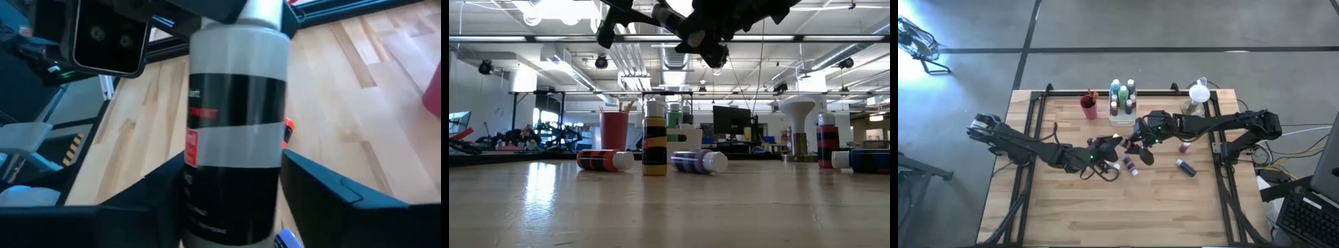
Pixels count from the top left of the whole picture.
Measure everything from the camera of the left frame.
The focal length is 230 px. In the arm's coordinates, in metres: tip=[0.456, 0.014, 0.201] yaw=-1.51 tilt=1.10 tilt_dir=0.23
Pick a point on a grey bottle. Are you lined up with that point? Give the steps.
Grey bottle: pixel (237, 124)
Where the gripper would land if lowered straight down: (241, 160)
Gap right in the picture ≈ 0.008 m
Gap up in the picture ≈ -0.012 m, ignoring height (the point only appears above the landing spot because of the viewpoint)
Picture right, in the arm's axes = (cos(yaw), sin(yaw)) = (cos(-1.51), sin(-1.51)) = (0.061, -0.998)
Picture up, in the arm's axes = (-sin(yaw), cos(yaw)) = (0.998, 0.061)
Move = gap right × picture right + gap up × picture up = 0.008 × (0.061, -0.998) + (-0.012) × (0.998, 0.061) = (-0.011, -0.009) m
Target = tip + move = (0.456, 0.014) + (-0.011, -0.009) = (0.445, 0.005) m
Distance to move = √((-0.011)² + (-0.009)²) = 0.014 m
Lined up (within 0.02 m)? 0.014 < 0.02, so yes
